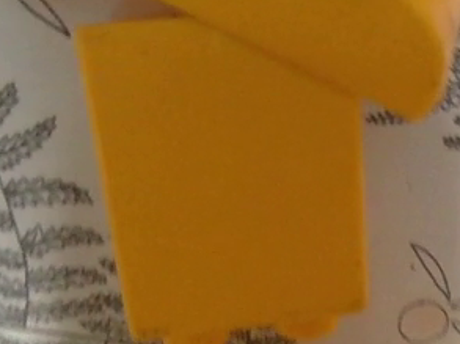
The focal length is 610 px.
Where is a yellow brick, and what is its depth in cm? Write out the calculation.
Position in the image: (230, 153)
Edge pixels: (214, 30), (245, 327)
Size in pixels = √((245 − 214)² + (327 − 30)²) = 299 px
Real size ≈ 3.6 cm
Depth = focal length × real size ÷ size in pixels = 610 × 3.6 ÷ 299 = 7.3 cm
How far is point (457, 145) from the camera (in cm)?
9.2
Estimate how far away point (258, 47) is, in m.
0.066
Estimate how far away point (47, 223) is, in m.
0.087
